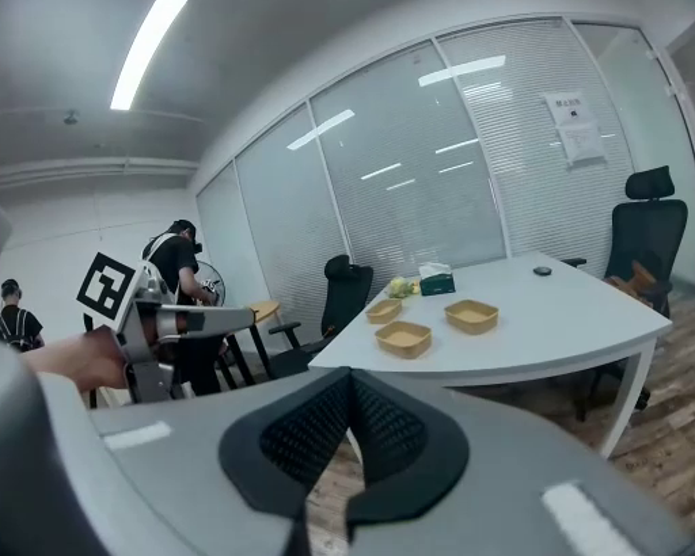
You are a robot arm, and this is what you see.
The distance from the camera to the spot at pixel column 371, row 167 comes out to 1.34 metres.
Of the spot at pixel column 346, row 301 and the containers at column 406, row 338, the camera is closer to the containers at column 406, row 338.
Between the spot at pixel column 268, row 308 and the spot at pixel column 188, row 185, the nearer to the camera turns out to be the spot at pixel column 268, row 308.
